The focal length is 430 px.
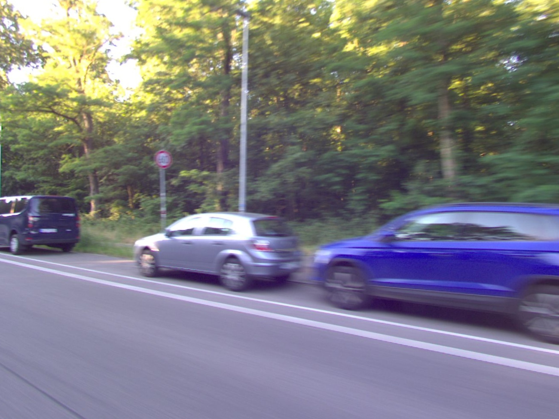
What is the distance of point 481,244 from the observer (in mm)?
5569

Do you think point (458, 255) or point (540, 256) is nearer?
point (540, 256)

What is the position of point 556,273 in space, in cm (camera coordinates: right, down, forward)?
(310, 70, 510)

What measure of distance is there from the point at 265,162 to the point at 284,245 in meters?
12.7

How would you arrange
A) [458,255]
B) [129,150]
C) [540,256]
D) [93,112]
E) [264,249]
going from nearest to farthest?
[540,256] < [458,255] < [264,249] < [129,150] < [93,112]

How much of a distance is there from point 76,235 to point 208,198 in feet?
28.2

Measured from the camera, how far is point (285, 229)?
8457 mm

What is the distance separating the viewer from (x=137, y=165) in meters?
24.6

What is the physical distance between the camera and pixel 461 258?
18.7 feet

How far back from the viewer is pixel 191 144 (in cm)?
2138

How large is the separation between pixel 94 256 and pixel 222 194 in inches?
339

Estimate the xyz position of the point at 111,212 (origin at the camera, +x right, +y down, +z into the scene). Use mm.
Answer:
(-11151, 188, 27592)

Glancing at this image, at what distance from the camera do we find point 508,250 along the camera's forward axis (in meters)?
5.41

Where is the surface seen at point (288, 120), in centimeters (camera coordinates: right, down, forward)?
(29, -315, 1567)

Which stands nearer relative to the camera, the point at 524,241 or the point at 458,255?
the point at 524,241

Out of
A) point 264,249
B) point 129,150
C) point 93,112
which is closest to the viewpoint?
point 264,249

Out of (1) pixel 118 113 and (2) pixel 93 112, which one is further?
(1) pixel 118 113

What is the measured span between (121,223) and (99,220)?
130 inches

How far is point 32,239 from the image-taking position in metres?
13.4

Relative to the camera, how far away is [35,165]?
32.3 m

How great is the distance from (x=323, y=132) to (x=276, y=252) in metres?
8.32

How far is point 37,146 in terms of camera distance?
27890mm

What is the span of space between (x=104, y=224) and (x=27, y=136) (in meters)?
10.3
